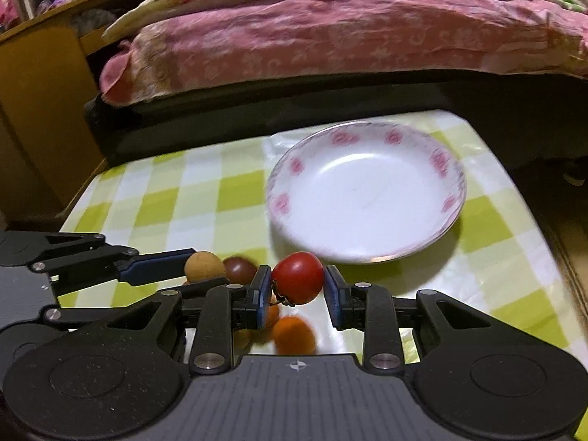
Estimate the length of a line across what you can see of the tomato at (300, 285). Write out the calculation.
Actual span ~ 2.5 cm
Edges: (293, 252), (304, 304)
Span in the image = sqrt((304 - 293)**2 + (304 - 252)**2) = 53 px
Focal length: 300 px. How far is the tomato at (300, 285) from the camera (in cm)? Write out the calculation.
Depth = focal length * actual span / span in the image = 300 * 2.5 / 53 = 14.2 cm
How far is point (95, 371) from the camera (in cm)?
4.2
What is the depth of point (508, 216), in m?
0.234
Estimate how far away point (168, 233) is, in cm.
30.5
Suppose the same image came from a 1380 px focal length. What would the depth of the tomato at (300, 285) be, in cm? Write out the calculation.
Depth = focal length * actual span / span in the image = 1380 * 2.5 / 53 = 65.1 cm
